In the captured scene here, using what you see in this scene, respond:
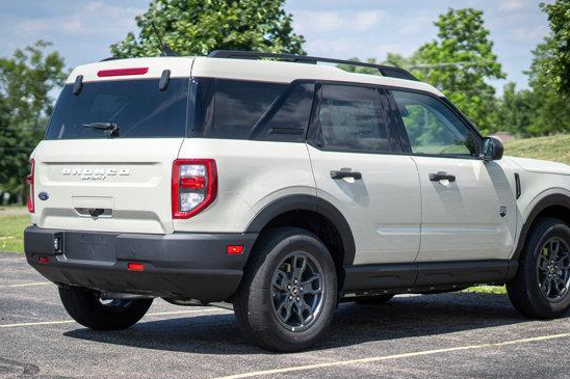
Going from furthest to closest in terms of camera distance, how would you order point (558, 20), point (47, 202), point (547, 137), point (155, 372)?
point (547, 137)
point (558, 20)
point (47, 202)
point (155, 372)

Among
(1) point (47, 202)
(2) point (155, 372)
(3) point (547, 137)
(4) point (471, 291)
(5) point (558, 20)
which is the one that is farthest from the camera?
(3) point (547, 137)

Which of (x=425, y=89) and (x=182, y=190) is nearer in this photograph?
(x=182, y=190)

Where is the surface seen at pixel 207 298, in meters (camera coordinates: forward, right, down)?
(7.40, -0.52, 0.73)

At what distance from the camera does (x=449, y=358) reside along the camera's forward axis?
7376 mm

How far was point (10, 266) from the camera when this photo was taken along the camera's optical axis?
15.2 m

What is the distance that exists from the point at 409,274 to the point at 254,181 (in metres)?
1.77

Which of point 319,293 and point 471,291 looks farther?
point 471,291

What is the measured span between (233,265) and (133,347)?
1150 mm

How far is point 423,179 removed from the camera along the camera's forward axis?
8.55 meters

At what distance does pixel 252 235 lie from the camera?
7.35 m

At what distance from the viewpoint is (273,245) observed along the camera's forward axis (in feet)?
24.7

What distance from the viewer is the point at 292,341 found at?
7600 millimetres

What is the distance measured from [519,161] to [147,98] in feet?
11.9

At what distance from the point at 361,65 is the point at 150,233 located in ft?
6.83

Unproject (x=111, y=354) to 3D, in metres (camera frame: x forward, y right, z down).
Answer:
(7.51, -1.18, 1.13)

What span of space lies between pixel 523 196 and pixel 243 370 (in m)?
3.66

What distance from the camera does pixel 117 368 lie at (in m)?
6.93

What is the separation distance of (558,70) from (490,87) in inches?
2216

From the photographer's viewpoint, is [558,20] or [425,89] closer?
[425,89]

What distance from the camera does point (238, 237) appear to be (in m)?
7.29

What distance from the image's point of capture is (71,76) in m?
8.37

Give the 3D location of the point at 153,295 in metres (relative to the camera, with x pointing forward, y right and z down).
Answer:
(7.54, -0.90, 0.73)
